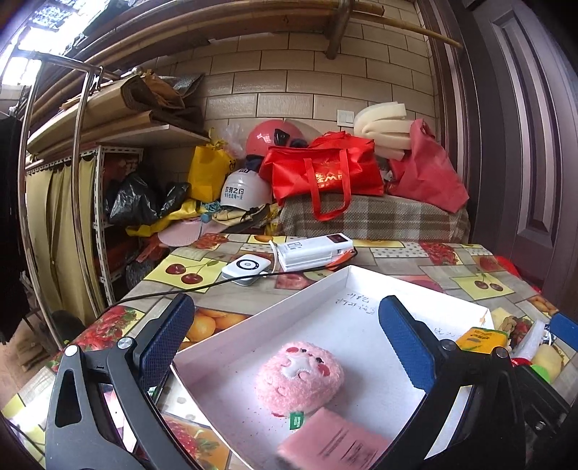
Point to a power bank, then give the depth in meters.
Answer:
(314, 251), 0.421 meters

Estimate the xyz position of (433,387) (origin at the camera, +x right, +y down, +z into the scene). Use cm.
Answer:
(4.6, 4.7, 4.6)

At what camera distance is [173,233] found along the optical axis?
0.802m

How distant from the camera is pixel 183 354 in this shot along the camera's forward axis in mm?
150

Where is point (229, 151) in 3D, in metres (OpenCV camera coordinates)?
(-0.230, -0.351, 0.852)

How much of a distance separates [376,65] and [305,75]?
0.392 meters

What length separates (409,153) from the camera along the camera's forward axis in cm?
73.4

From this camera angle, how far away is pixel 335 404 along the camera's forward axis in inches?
5.84

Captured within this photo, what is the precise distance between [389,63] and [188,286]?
4.365 ft

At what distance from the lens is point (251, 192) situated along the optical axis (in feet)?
2.679

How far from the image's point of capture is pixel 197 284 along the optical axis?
0.343m

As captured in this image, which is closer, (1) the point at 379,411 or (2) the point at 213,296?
(1) the point at 379,411

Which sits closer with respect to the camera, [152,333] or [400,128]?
[152,333]

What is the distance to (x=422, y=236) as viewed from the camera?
676mm

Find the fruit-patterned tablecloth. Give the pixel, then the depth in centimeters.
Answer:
[188,269], 38.4 centimeters

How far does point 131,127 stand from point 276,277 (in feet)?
2.243

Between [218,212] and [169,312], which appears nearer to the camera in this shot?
[169,312]

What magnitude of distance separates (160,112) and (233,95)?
48.9cm

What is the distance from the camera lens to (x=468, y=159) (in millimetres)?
656

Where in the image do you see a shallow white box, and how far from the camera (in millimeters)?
(253, 322), 210 millimeters

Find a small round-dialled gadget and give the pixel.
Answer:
[246, 269]
